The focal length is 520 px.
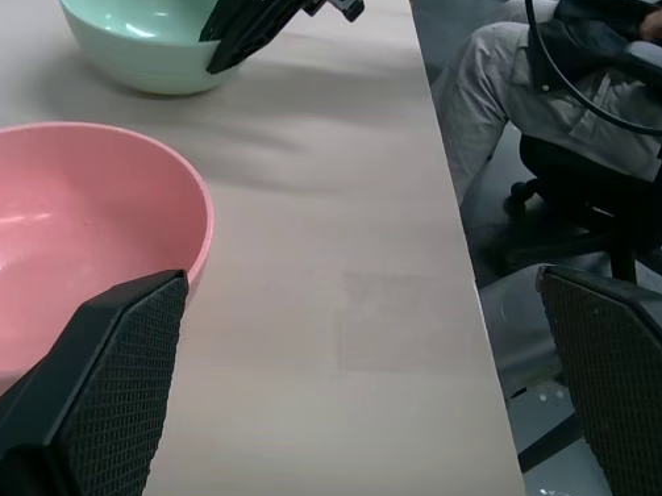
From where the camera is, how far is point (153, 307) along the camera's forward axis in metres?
0.082

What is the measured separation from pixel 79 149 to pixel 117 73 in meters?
0.117

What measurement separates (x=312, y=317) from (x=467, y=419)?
8.2 cm

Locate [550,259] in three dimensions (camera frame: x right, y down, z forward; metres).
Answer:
(0.431, 0.023, 1.028)

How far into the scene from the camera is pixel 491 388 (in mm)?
236

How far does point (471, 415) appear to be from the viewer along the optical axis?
22.7 cm

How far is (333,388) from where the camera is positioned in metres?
0.226

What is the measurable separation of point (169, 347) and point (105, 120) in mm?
282

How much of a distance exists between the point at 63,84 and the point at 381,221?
0.780 feet

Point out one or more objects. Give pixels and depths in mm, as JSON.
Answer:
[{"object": "seated person", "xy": [578, 41], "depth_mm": 874}]

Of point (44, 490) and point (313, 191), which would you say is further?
point (313, 191)

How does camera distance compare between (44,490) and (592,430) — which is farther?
(592,430)

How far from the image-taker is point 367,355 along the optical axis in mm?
239

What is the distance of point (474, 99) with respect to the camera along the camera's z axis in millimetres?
946

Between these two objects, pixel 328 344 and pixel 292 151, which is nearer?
pixel 328 344

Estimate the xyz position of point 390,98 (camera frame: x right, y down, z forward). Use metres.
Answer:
(0.045, -0.114, 0.394)

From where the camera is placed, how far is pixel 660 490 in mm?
69

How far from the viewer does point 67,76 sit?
353mm
